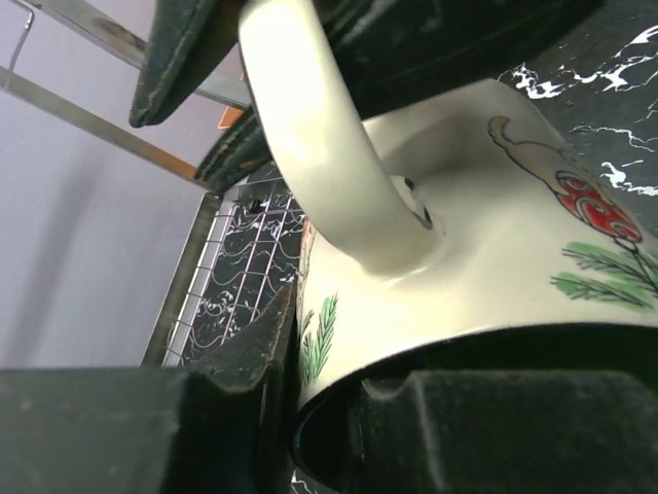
(1) How far away from the viewer does pixel column 358, row 296 sit, in centimeters?
Solution: Roughly 8.3 cm
(2) From this vantage point, how far off is pixel column 29, row 184, in centimeters?
Solution: Roughly 49.1 cm
(3) Could you estimate how far pixel column 404, row 330 is from the camera, in centimeters?
Solution: Roughly 7.1 cm
(4) From where the camera stands, is pixel column 63, row 71 or pixel column 202, row 156 closer?
Solution: Pixel column 63, row 71
